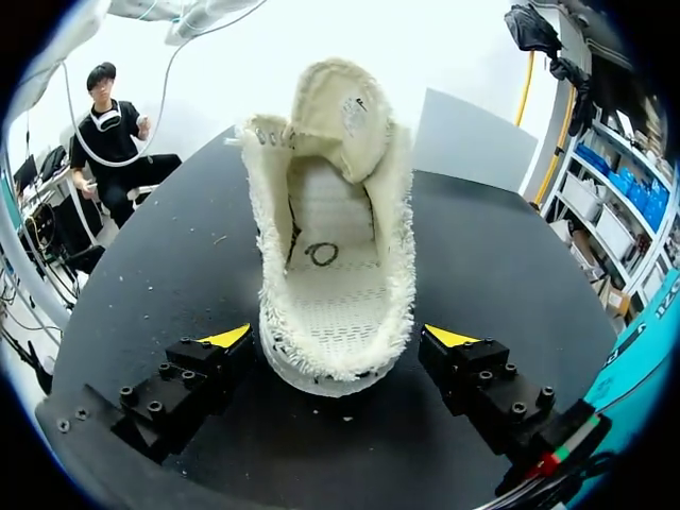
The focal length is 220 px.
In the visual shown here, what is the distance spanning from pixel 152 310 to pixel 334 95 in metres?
0.197

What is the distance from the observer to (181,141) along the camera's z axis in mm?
1259

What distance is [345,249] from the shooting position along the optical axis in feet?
0.527

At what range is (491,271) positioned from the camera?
0.179 m

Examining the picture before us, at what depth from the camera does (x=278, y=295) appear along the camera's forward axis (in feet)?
0.271

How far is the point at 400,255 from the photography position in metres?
0.098

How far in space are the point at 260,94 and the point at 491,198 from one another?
4.873ft

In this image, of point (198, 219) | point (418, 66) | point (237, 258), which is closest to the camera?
point (237, 258)

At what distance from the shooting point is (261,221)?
0.096 metres

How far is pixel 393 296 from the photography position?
90mm

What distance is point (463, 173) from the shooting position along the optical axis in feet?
1.130

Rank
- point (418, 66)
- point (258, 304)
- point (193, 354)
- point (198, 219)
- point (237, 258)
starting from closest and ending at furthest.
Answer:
1. point (193, 354)
2. point (258, 304)
3. point (237, 258)
4. point (198, 219)
5. point (418, 66)

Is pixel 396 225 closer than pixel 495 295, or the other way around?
pixel 396 225

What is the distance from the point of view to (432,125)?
11.23 inches

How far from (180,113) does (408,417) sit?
1.951 meters

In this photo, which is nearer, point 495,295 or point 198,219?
point 495,295

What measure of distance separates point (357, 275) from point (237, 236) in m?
0.107

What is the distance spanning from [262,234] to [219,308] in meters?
0.068

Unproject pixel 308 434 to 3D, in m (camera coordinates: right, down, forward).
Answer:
(-0.016, 0.087, 0.080)

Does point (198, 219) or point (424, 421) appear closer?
point (424, 421)

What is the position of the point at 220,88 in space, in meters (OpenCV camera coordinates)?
(-0.821, -1.110, 1.055)

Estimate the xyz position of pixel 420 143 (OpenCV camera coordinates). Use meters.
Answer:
(0.124, -0.170, 0.308)

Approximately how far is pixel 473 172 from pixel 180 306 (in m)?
0.453
